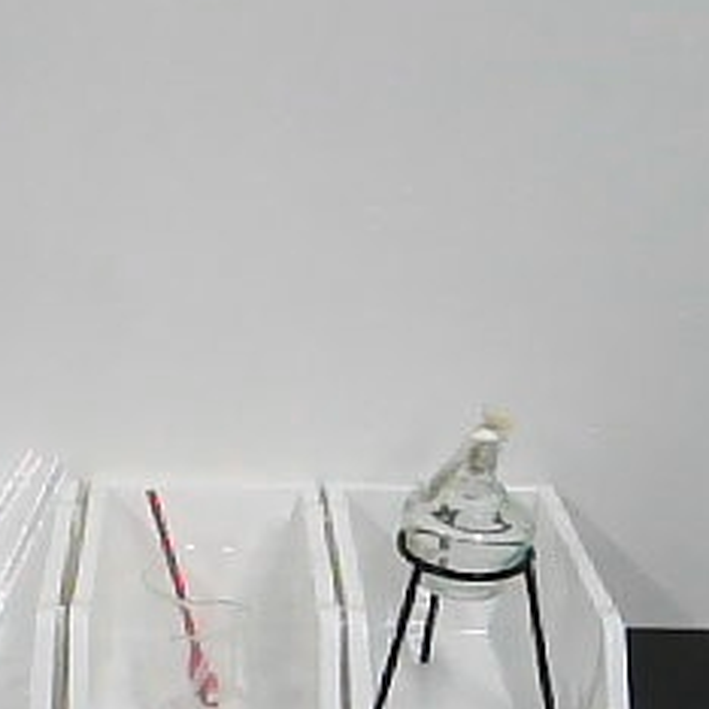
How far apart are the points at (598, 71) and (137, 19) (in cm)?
28.0
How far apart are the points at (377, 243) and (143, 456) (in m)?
0.21
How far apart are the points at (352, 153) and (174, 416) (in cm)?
20.6
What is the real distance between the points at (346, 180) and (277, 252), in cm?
6.2
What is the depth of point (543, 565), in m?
0.94
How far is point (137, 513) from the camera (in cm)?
100.5
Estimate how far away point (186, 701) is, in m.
0.96
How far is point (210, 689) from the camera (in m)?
0.96
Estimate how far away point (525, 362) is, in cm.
97.3
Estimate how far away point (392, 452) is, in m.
1.00
